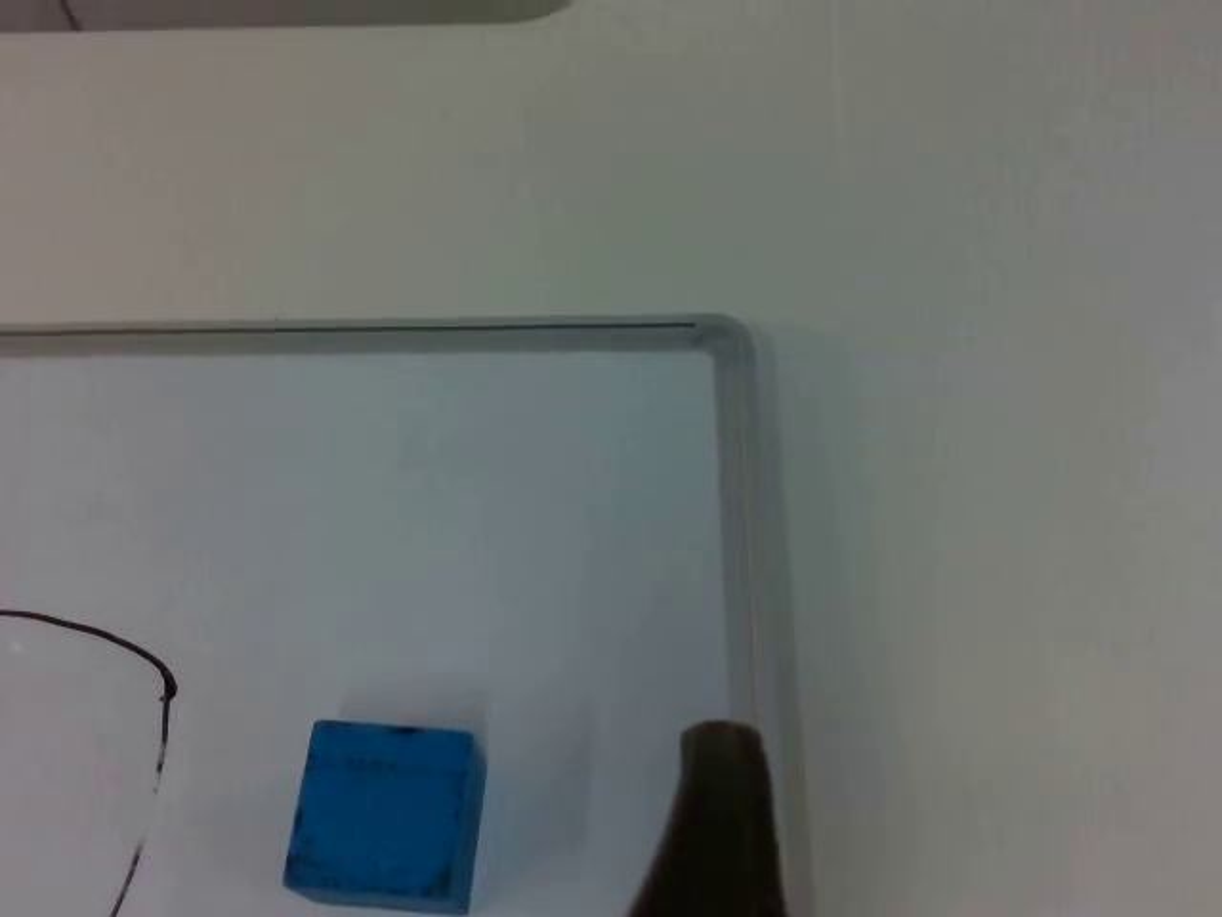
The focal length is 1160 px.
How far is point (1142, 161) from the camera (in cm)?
53.1
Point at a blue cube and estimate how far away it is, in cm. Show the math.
Position in the image: (386, 810)
Edges: (296, 807), (480, 824)
Span in the image = √((480 - 296)² + (824 - 807)²) = 185 px
Physical span ≈ 6.0 cm
Distance = focal length · physical span / span in the image = 1160 · 6.0 / 185 = 37.6 cm
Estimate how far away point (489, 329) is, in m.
0.491
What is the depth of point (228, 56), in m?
0.576
